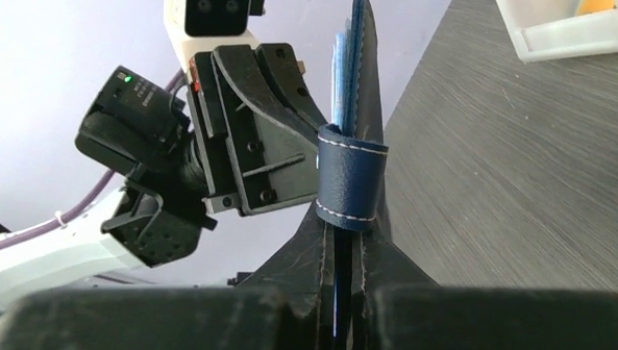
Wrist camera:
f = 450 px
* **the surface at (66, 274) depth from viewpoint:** 42.6 cm
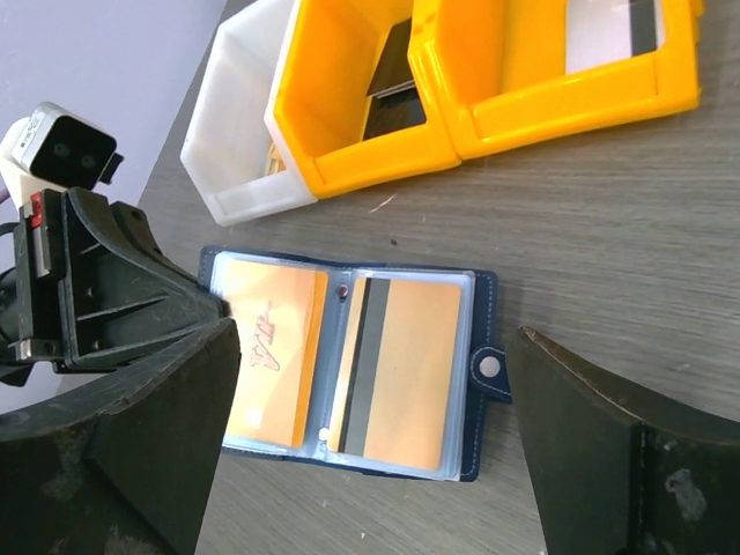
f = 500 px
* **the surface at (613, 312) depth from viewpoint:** 23.5 cm
